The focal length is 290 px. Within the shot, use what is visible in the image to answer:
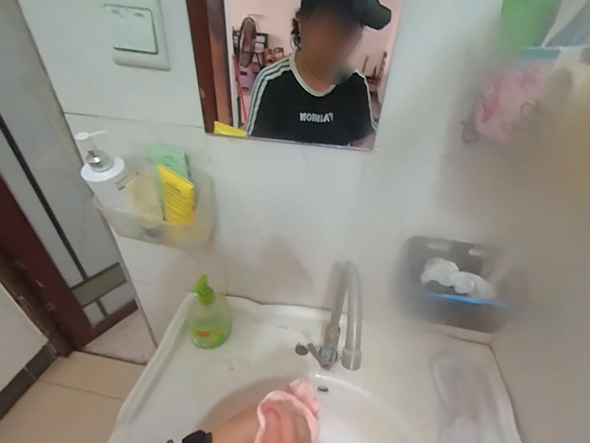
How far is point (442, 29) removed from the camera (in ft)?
1.06

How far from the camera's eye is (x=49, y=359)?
1.23 meters

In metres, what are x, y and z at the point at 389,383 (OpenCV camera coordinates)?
(0.194, 0.333, 0.585)

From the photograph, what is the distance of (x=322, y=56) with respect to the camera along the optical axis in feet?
2.70

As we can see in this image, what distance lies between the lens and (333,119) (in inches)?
35.74

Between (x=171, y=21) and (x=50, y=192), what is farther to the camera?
(x=50, y=192)

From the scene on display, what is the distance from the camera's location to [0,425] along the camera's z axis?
110.1cm

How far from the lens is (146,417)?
479 millimetres

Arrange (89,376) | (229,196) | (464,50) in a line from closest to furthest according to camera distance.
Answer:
1. (464,50)
2. (229,196)
3. (89,376)

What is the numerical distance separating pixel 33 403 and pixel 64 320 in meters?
0.33

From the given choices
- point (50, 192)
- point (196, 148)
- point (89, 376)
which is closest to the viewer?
point (196, 148)

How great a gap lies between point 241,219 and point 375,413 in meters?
0.47

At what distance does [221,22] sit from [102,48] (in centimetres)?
185.4

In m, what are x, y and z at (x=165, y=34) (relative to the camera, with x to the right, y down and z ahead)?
(-0.166, -0.238, 0.364)

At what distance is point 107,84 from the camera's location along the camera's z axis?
630 mm

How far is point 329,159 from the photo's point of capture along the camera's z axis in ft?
1.44

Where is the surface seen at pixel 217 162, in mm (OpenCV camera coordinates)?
(-127, -97, 471)

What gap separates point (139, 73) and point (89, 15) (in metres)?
0.10

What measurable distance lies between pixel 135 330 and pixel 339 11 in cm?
163.7

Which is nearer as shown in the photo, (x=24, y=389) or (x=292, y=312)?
(x=292, y=312)

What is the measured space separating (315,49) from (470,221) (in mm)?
617

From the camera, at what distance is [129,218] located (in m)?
0.46

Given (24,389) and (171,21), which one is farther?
(24,389)
